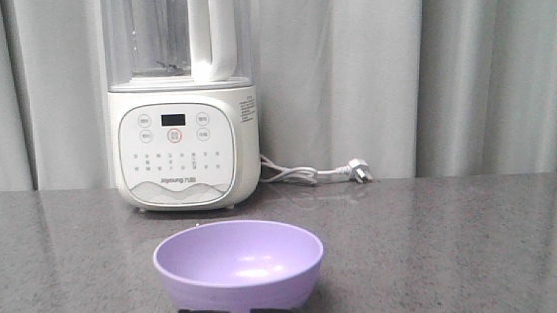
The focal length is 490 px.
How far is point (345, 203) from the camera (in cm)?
67.7
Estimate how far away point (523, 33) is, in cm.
76.0
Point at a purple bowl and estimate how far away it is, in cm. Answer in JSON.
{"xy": [236, 267], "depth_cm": 43.4}
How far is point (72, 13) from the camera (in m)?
0.775
